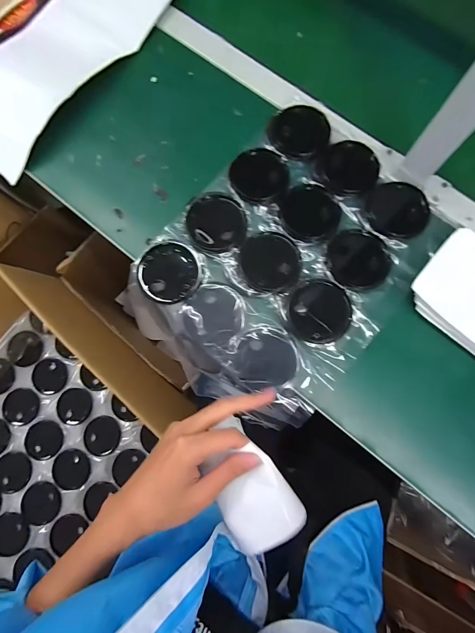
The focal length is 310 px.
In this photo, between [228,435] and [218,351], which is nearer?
[228,435]

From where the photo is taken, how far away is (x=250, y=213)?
39.3 cm

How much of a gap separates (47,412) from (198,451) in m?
0.539

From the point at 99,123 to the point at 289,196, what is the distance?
0.287m

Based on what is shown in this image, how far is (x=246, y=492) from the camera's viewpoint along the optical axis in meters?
0.307

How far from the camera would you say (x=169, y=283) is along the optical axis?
378mm

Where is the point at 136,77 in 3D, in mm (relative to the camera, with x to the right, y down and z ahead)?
(-146, -345, 443)

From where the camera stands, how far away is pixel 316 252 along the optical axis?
0.385 m

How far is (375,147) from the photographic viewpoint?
0.413 m

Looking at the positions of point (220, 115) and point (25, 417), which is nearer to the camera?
point (220, 115)

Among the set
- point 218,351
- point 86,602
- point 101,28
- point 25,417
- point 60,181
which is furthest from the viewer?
point 25,417

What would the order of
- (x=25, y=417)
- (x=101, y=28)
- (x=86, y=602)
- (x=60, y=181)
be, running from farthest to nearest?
(x=25, y=417) > (x=101, y=28) > (x=60, y=181) > (x=86, y=602)

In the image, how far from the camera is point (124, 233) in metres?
0.402

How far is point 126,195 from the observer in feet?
1.351

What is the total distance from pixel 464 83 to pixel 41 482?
0.898m

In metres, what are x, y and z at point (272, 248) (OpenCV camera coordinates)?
(0.044, -0.086, 0.384)

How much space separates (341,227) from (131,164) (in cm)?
29.6

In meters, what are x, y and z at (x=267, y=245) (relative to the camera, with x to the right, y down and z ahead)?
(0.038, -0.089, 0.385)

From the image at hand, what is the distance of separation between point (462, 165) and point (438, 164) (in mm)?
449

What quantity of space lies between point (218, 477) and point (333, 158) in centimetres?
40.8

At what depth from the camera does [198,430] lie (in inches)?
11.38

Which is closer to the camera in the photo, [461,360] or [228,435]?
[228,435]

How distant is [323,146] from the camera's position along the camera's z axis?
411mm
